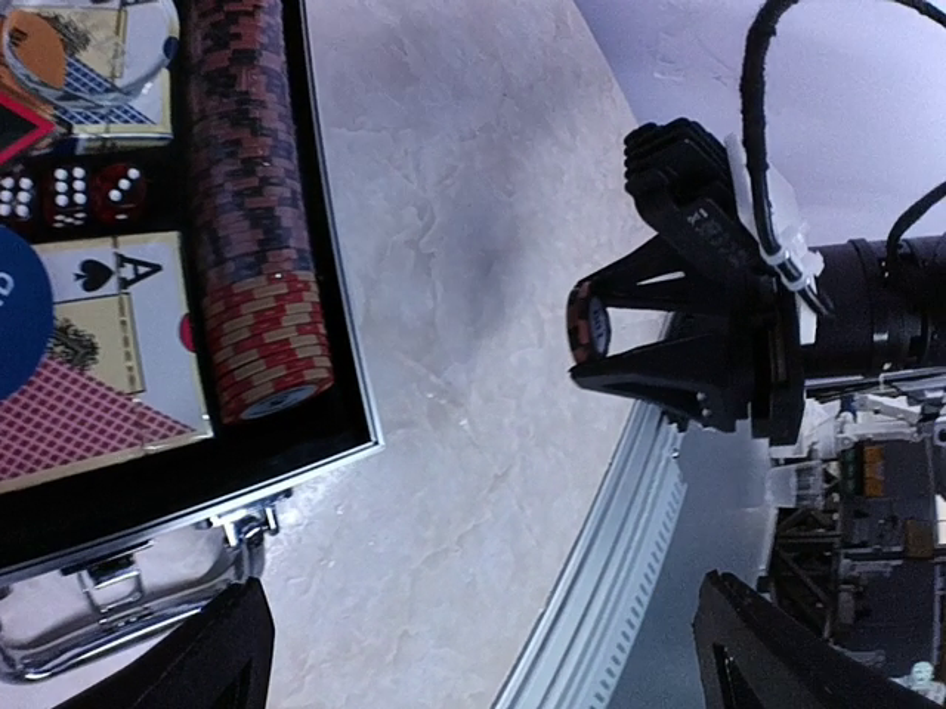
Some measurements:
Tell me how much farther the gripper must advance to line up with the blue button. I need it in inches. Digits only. 1.5
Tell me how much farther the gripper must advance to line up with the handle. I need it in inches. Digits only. 0.6
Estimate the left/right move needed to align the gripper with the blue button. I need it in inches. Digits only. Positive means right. -4.7
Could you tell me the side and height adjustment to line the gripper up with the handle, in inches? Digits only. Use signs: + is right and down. -4.3, +1.8
